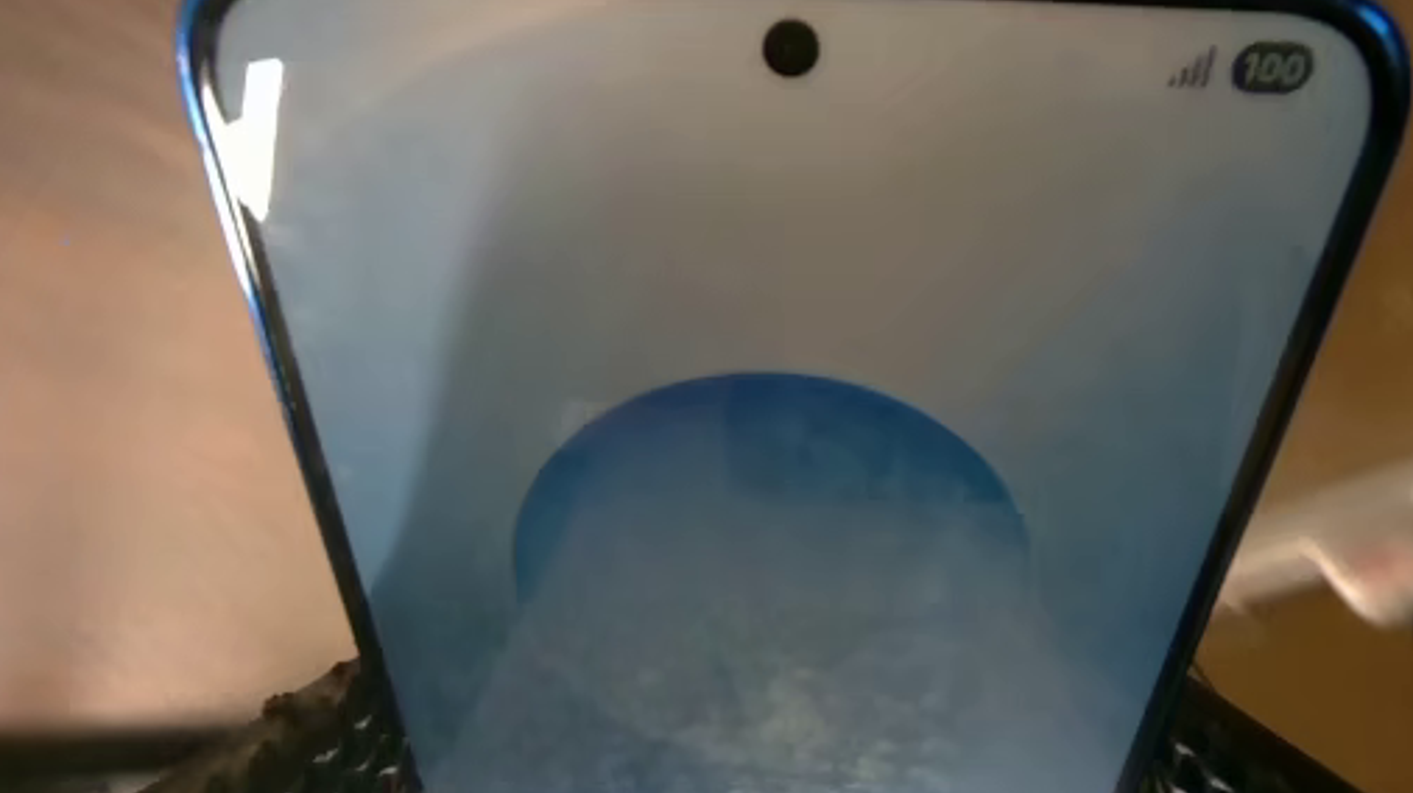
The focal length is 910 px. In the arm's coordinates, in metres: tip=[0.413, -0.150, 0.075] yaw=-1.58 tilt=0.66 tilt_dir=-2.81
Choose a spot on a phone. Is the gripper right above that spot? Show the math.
Phone: pixel (794, 263)
Spot straight below the gripper: (776, 714)
Offset right in the image ~ 0.007 m
Offset up in the image ~ 0.052 m
Image right, in the arm's axes = (cos(yaw), sin(yaw)) = (cos(-1.58), sin(-1.58)) = (-0.009, -1.000)
Image up, in the arm's axes = (-sin(yaw), cos(yaw)) = (1.000, -0.009)
Move = offset right * image right + offset up * image up = 0.007 * (-0.009, -1.000) + 0.052 * (1.000, -0.009) = (0.052, -0.007) m
New position = tip + move = (0.413, -0.150) + (0.052, -0.007) = (0.465, -0.157) m
Distance to move = sqrt(0.052**2 + (-0.007)**2) = 0.052 m
Lined up (within 0.02 m)? 0.052 >= 0.02, so no
